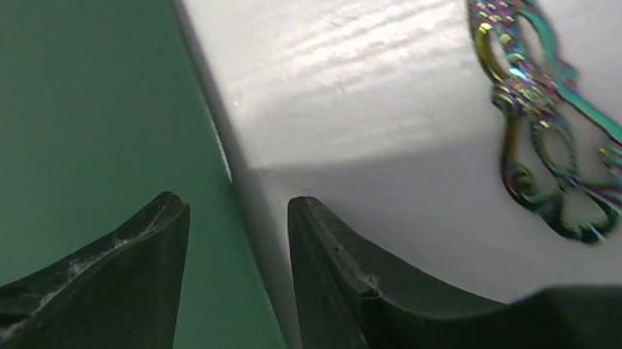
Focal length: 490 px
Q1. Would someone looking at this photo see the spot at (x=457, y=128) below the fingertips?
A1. No.

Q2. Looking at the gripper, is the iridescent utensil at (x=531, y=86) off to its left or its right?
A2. Hmm, right.

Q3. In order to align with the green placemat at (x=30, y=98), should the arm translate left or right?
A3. I'd say left.

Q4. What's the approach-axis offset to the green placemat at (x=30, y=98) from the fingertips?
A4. Approximately 8.5 cm.

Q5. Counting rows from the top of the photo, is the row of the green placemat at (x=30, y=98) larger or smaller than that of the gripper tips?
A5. The row number is smaller for the green placemat at (x=30, y=98).

